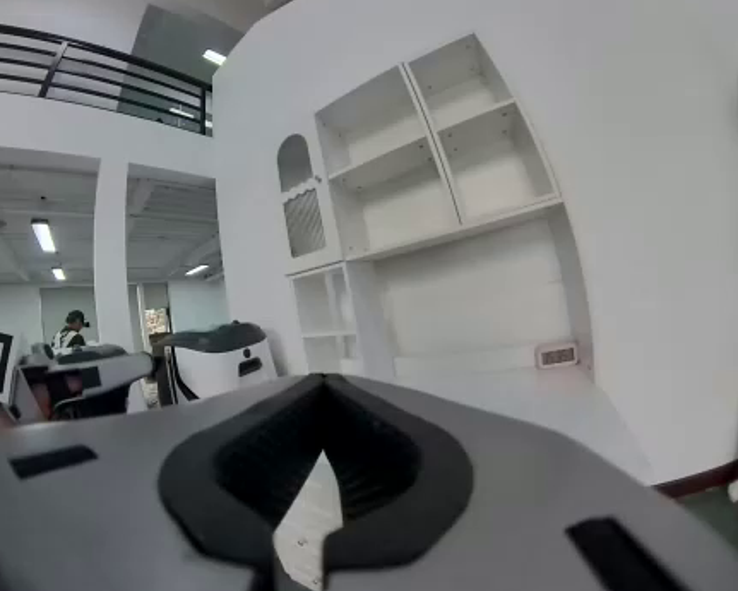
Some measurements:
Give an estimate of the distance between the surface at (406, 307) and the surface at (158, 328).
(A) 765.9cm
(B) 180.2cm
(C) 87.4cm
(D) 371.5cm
A
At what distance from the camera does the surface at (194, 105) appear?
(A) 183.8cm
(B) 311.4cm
A
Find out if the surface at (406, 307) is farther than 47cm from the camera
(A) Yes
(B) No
A
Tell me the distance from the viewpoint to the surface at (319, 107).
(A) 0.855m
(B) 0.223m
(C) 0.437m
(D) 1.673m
A
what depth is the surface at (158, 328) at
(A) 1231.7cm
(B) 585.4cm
B
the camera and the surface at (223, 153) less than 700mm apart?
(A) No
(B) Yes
A
